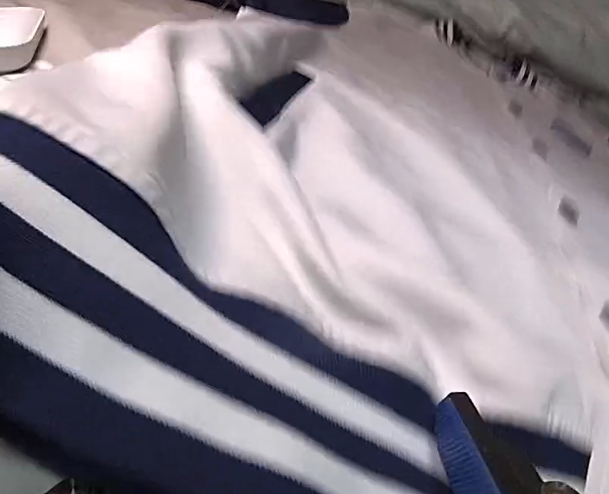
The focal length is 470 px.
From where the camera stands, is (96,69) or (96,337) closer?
(96,337)

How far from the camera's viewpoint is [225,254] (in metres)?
0.13

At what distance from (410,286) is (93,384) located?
10.4 cm

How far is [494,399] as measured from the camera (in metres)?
0.12

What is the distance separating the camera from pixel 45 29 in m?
0.26

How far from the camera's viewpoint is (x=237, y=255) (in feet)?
0.42

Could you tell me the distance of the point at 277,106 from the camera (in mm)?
236

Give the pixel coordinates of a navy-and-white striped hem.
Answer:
(134, 318)

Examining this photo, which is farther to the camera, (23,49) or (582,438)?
(23,49)

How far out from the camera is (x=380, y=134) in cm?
27.0

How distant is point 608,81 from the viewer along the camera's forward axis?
62.2cm

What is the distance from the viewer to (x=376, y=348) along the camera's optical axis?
0.12 m

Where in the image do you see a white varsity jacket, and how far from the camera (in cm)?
[392,196], 20.7 cm

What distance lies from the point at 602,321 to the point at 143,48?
0.765 ft

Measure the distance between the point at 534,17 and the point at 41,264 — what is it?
776 mm

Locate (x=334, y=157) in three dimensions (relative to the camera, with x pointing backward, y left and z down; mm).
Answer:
(-219, -14, -43)

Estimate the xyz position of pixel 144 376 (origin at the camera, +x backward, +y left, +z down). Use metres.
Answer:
(-0.079, 0.029, 0.023)

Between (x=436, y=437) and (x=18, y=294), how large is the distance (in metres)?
0.10
